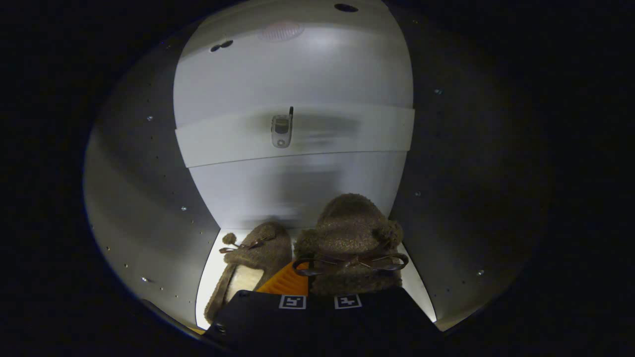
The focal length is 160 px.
**Question:** Report the depth value at the back wall seen at (298, 183).
(A) 5.3 inches (B) 9.0 inches (C) 15.3 inches
**Answer:** B

**Question:** Depth reading at the white shelf seen at (347, 134)?
(A) 5.4 inches (B) 3.8 inches (C) 2.7 inches (D) 7.6 inches
**Answer:** D

**Question:** What depth does the camera see the cabinet floor seen at (214, 277) at?
(A) 4.0 inches (B) 1.4 inches (C) 2.4 inches (D) 6.8 inches
**Answer:** D

**Question:** What's the depth to the point at (260, 159)?
(A) 13.2 inches (B) 8.0 inches
**Answer:** B

**Question:** How far is the point at (439, 159) from where the picture was taken?
(A) 8.0 inches (B) 2.7 inches (C) 3.9 inches (D) 5.6 inches
**Answer:** D

**Question:** what is distance between the white shelf seen at (347, 134) and the back wall seen at (298, 183)
(A) 2.2 inches (B) 4.0 inches (C) 7.4 inches (D) 1.2 inches
**Answer:** B

